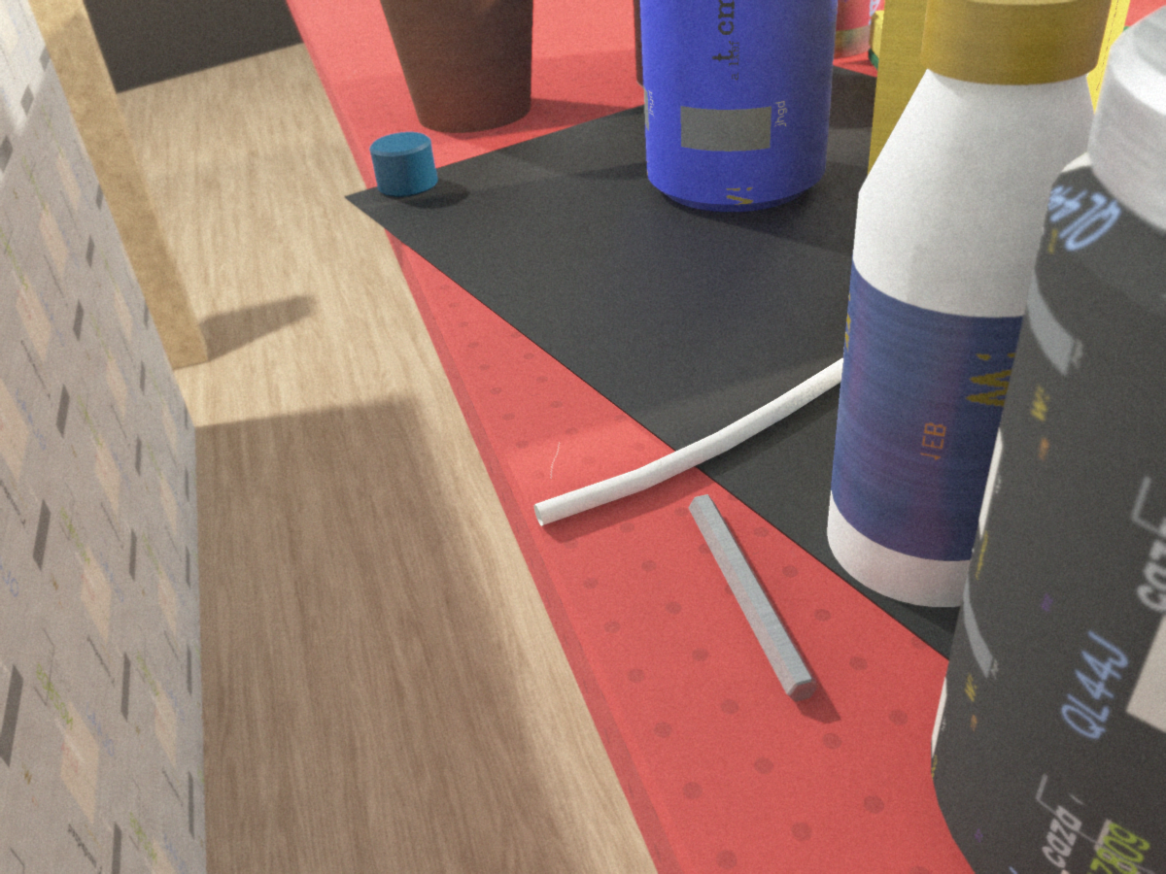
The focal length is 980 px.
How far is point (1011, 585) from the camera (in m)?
0.142
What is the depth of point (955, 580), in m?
0.225
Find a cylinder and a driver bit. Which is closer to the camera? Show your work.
Cylinder: at (403, 164), depth ≈ 44.3 cm
Driver bit: at (754, 601), depth ≈ 22.9 cm
Compare the depths: 22.9 < 44.3
Answer: driver bit
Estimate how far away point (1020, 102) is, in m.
0.169
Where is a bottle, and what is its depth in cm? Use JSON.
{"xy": [950, 283], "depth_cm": 18.2}
